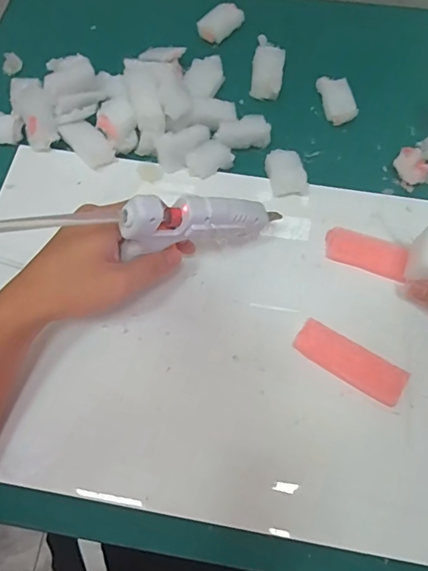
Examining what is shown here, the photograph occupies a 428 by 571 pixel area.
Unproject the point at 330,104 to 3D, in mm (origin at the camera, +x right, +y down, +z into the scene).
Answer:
(122, -190, 460)

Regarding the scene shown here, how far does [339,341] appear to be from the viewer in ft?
1.178

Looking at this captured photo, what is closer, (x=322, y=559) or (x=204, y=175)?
(x=322, y=559)

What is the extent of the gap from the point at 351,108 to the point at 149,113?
0.205 metres

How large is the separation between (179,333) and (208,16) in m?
0.364

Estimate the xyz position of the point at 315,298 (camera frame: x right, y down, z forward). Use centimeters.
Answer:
(8.8, 1.2, 38.2)

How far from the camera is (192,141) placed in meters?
0.428

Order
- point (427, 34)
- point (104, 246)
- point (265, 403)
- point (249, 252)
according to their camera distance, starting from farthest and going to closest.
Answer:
point (427, 34)
point (249, 252)
point (265, 403)
point (104, 246)

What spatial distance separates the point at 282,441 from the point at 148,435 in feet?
0.345

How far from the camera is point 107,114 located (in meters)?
0.431

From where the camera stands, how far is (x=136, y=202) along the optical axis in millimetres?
288

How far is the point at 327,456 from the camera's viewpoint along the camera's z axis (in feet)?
1.125

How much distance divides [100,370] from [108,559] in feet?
0.772

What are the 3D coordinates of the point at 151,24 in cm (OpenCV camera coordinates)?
(-7.4, -31.3, 52.7)

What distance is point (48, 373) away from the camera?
36.5 centimetres

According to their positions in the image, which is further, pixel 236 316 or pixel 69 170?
pixel 69 170

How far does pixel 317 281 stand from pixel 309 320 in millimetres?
40

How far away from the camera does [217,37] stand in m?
0.498

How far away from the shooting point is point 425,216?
0.409m

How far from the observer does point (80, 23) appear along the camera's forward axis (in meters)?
0.527

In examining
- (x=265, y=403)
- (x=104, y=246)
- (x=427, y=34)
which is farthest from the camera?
(x=427, y=34)

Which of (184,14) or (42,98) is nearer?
(42,98)
